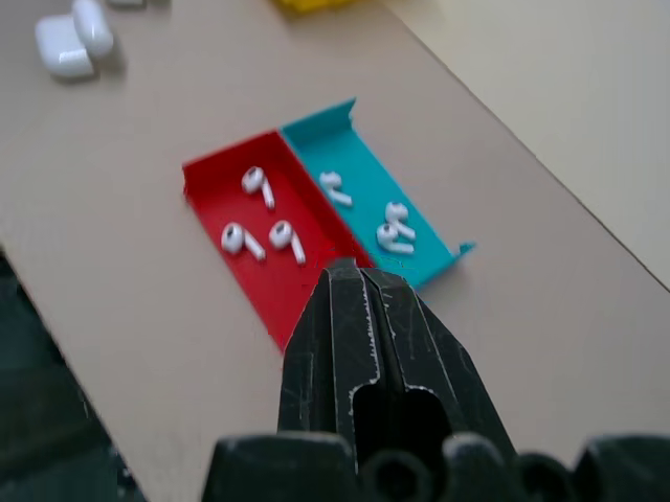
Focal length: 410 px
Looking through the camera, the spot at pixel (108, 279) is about 25.1 cm away.
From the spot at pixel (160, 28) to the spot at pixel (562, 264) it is 39.0 cm.
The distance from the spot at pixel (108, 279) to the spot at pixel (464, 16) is 45.2 cm.
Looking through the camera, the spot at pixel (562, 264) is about 32.8 cm away.
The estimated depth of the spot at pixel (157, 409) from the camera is 22.4 cm.
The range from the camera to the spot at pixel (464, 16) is 45.8 cm.
